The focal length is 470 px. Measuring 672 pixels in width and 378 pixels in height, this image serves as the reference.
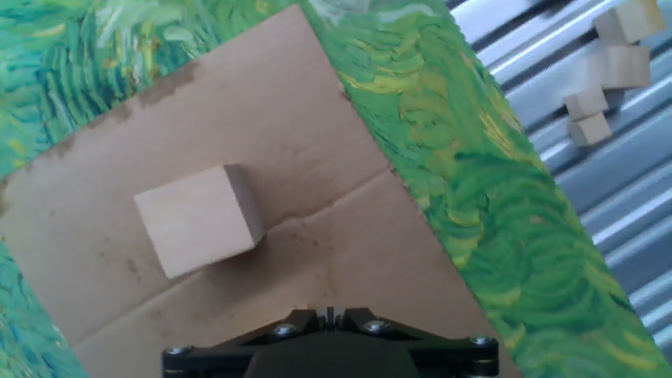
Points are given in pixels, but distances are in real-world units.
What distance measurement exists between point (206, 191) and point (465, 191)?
19.9cm

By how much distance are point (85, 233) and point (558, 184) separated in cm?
37.1

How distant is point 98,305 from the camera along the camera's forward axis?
36.9 cm

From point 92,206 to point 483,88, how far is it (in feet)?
1.034

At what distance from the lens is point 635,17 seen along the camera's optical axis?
0.346m

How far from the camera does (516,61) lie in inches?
14.80

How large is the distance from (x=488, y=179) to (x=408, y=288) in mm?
107

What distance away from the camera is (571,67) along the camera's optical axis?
14.84 inches

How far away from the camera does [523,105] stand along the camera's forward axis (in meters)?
0.377

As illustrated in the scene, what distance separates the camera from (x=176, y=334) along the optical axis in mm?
370

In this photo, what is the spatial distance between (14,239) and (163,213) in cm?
14.8

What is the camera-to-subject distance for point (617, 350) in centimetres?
38.6

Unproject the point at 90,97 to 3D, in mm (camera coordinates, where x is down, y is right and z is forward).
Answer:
(-67, -190, 366)

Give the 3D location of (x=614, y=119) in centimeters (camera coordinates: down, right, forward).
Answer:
(-5.2, 21.9, 37.9)

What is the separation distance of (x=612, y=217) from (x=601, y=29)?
0.484 ft

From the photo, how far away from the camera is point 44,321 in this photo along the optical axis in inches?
14.66

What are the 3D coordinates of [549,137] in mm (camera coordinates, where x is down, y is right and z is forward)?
(-38, 167, 379)

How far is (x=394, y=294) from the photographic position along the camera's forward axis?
1.227ft
